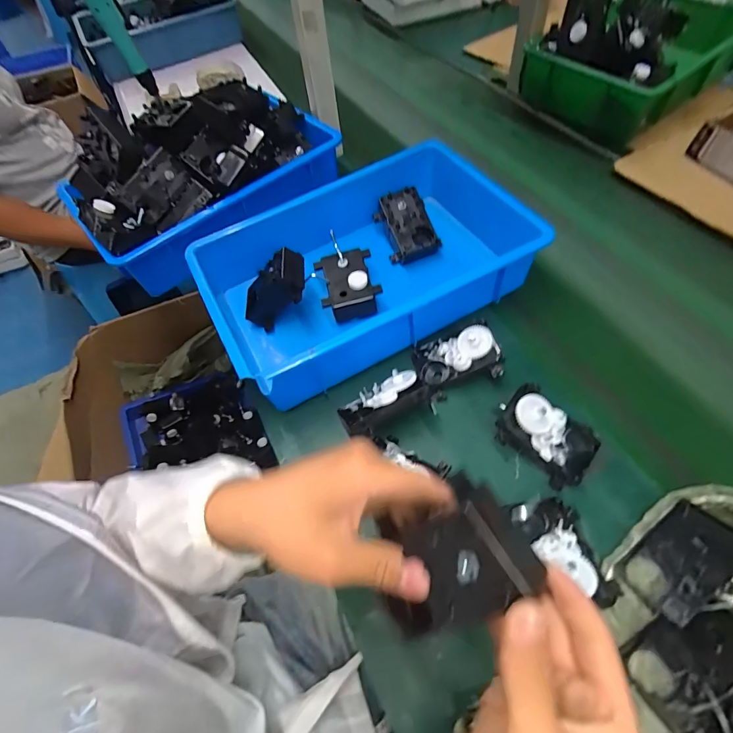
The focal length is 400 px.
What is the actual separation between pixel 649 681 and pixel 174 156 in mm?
837

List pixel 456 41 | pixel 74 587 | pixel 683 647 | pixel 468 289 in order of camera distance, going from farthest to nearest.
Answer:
pixel 456 41 → pixel 468 289 → pixel 683 647 → pixel 74 587

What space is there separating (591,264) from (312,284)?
0.42 m

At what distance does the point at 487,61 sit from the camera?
2.868ft

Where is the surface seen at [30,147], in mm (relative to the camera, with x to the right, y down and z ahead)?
(-704, -460, 838)

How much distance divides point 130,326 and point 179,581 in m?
0.96

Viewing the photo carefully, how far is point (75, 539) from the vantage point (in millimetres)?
281

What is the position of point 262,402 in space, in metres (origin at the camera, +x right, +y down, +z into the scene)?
(-0.310, 0.107, 1.188)

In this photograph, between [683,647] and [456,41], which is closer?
[683,647]

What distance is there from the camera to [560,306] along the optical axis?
607 mm

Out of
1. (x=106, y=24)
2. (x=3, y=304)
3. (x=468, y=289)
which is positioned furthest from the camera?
(x=3, y=304)

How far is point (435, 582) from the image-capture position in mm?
249

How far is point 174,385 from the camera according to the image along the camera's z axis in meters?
1.19

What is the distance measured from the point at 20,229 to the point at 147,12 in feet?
2.28

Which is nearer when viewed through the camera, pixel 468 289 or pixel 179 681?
pixel 179 681

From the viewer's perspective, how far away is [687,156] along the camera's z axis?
651mm

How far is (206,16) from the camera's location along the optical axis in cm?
99.1

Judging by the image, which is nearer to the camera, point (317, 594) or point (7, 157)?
point (317, 594)

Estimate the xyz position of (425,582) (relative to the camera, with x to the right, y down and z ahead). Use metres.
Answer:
(0.034, 0.123, 0.228)

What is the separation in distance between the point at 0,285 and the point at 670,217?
2350mm

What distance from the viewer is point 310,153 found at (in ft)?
2.11

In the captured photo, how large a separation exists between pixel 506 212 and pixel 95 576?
54.9 centimetres

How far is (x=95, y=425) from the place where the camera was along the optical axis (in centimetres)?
101.1
